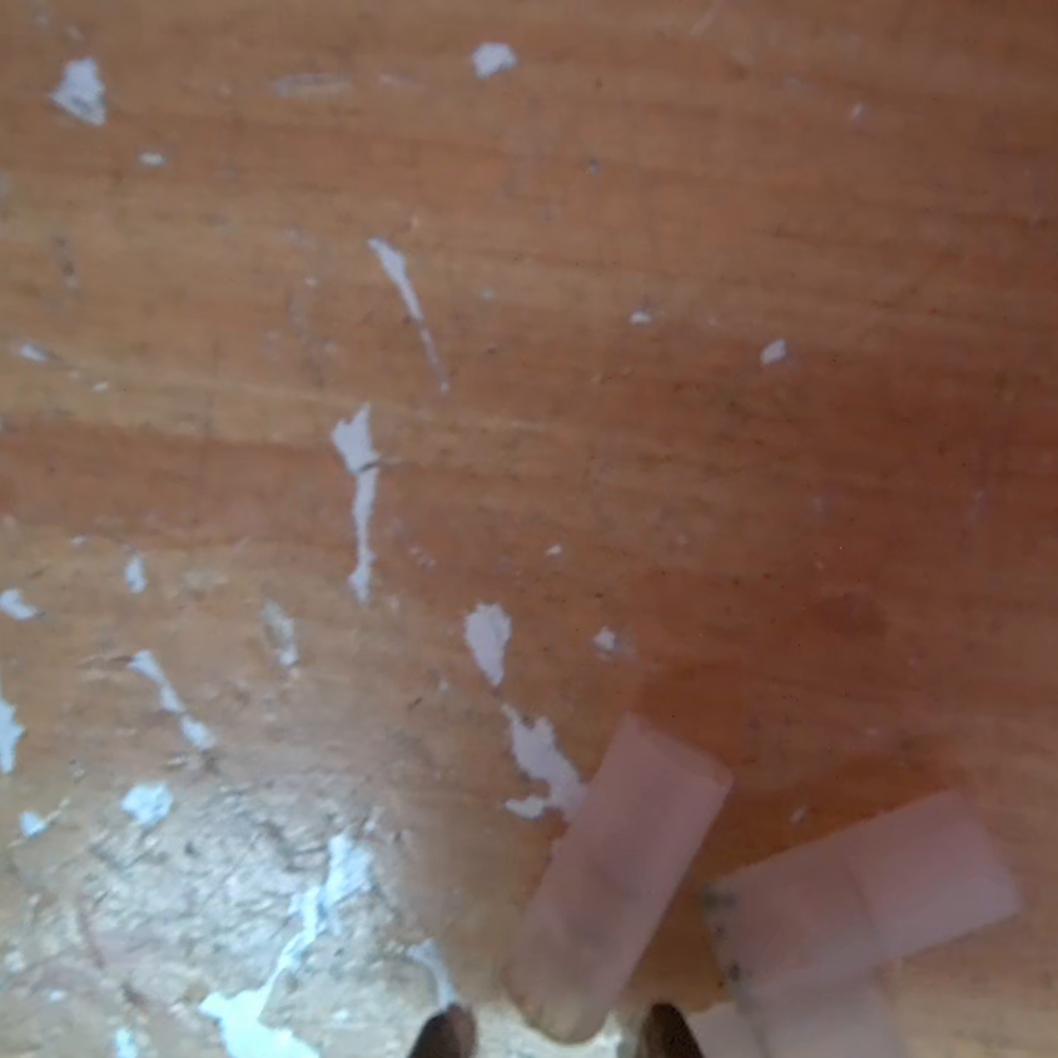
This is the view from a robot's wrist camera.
1. How wide does the hand have to open to take the small translucent plastic cap near 869,895 (mm)?
18 millimeters
2. Whats the length of the small translucent plastic cap near 869,895
[a] 39 millimeters
[b] 25 millimeters
[c] 62 millimeters
[a] 39 millimeters
